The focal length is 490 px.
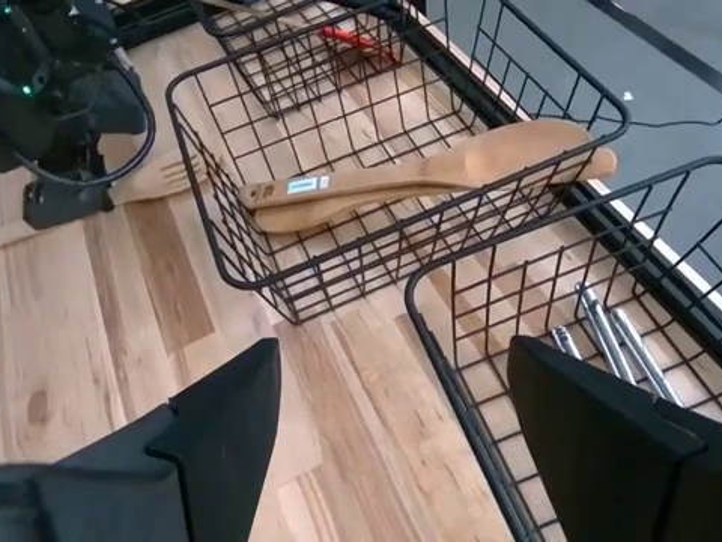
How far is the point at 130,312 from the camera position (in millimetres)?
424

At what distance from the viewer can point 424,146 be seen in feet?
1.592

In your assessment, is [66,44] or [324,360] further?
[66,44]

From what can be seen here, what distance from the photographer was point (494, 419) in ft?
1.132

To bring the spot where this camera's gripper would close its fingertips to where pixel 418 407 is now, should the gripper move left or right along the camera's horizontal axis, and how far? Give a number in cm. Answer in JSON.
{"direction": "right", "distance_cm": 3.3}

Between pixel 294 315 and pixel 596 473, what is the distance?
33.9 cm

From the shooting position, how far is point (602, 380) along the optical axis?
0.082 m

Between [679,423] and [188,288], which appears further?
[188,288]

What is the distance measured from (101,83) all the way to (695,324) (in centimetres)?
51.0

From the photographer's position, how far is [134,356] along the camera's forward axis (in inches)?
15.83

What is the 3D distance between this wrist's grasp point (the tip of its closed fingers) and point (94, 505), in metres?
0.076

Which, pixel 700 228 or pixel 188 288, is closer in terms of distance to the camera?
pixel 188 288

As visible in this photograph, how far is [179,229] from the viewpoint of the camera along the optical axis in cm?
46.5

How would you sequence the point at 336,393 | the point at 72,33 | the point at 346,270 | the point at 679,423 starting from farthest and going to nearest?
the point at 72,33 > the point at 346,270 > the point at 336,393 > the point at 679,423

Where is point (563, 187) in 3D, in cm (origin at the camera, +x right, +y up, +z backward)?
(17.5, 7.2, -41.9)

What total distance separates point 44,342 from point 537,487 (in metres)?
0.413

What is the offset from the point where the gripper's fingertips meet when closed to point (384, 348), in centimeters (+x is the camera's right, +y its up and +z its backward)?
(0.9, -4.2, -27.2)

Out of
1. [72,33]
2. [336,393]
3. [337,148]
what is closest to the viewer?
[336,393]

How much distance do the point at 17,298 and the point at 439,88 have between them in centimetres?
47.1

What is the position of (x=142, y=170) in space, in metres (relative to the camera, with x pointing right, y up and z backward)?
(-0.230, 0.105, -0.505)

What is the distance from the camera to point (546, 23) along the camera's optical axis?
1.952 metres

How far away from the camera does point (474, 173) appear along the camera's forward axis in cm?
37.2

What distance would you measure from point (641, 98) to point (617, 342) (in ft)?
5.449

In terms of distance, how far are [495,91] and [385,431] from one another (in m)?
0.354

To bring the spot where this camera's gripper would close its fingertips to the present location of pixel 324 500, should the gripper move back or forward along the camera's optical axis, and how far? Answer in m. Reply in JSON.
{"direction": "forward", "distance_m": 0.221}

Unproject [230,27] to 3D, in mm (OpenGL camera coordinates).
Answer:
(-171, 319, -631)

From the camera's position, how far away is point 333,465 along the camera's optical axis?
34.1 cm
